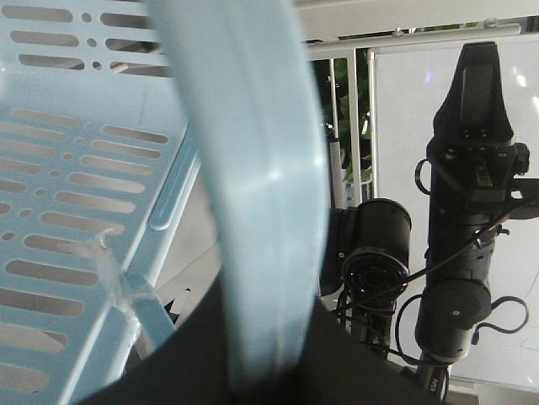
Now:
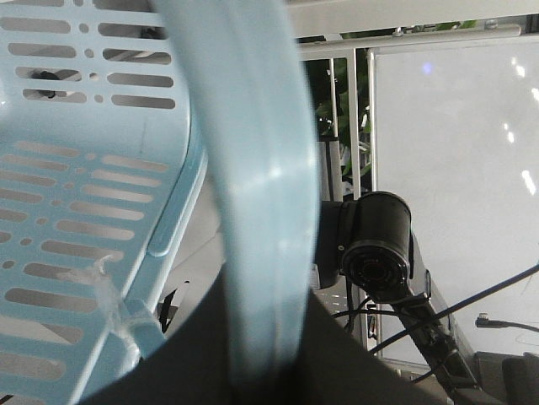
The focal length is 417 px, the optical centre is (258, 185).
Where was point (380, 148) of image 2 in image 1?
[380, 153]
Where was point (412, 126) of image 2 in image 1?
[413, 126]
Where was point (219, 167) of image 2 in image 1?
moved
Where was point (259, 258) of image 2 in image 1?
moved
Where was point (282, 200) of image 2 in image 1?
moved
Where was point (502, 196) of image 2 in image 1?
hidden
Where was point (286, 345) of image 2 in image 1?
moved
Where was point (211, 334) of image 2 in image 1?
on the gripper
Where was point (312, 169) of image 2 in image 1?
moved
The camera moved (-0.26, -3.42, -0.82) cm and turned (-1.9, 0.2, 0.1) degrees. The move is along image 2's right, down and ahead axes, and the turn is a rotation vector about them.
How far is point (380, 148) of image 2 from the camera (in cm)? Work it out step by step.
Match in image 1: (380, 153)
Lens distortion: small
With the camera's turn undone = (380, 153) rotated by (1.9, -0.2, -0.1) degrees = (379, 139)
Shift in y = 139 - 148 = -9 px, too small to triangulate
Estimated depth ≈ 111.8 cm
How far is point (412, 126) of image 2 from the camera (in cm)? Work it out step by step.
Match in image 1: (413, 126)
Lens distortion: small
With the camera's turn undone = (413, 126) rotated by (1.9, -0.2, -0.1) degrees = (412, 112)
Shift in y = 112 - 126 = -14 px
Pixels from centre = 112 - 185 = -73 px
Depth = (focal length * move down - pixels from centre * move ahead) / shift = (417 * (-3.42) - (-73) * (-0.82)) / (-14) = (-1426.14 - 59.86) / (-14) = -1486 / (-14) = 106.1 cm
